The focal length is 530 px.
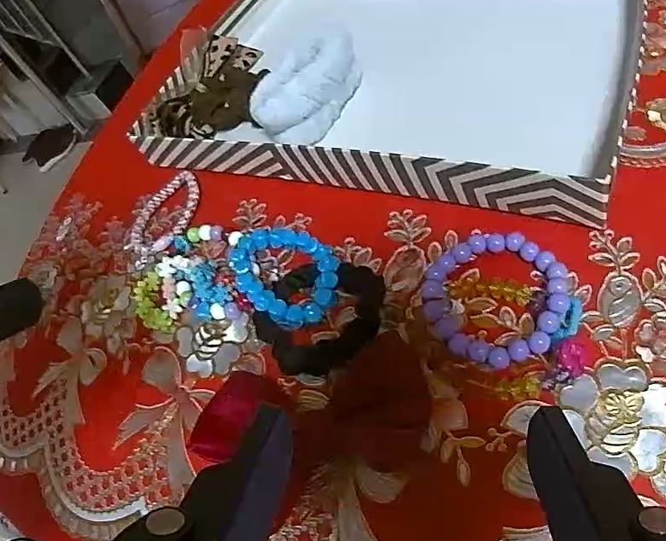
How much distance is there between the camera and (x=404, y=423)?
216mm

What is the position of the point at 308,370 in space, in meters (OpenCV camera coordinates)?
(-0.012, 0.046, 0.242)

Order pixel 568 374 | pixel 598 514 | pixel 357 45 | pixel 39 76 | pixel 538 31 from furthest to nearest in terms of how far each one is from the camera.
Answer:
pixel 39 76, pixel 357 45, pixel 538 31, pixel 568 374, pixel 598 514

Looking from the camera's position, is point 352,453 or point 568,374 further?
point 352,453

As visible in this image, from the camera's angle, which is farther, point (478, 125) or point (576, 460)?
point (478, 125)

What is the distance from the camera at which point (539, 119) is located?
0.27m

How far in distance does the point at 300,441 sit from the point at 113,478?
12.2 centimetres

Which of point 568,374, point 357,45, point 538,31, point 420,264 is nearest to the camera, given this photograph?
point 568,374

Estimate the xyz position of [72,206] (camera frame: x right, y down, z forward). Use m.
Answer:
(-0.231, -0.056, 0.422)

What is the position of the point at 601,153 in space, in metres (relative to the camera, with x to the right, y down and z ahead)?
(0.136, -0.062, 0.240)

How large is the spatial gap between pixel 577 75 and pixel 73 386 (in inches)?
14.58

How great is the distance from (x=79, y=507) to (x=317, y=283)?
0.637 feet

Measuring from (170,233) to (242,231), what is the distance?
0.177 feet

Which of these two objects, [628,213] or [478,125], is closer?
[628,213]

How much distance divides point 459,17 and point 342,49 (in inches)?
4.06

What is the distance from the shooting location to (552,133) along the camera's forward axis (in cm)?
25.9

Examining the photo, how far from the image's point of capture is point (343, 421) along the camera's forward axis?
22.8 cm

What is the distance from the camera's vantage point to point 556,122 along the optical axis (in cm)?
26.2

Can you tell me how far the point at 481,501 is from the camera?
18.7 centimetres

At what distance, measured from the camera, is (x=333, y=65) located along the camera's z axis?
301 millimetres

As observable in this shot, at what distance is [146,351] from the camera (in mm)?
298

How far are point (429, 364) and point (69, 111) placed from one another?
2410mm

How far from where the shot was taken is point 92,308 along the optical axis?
0.34 metres
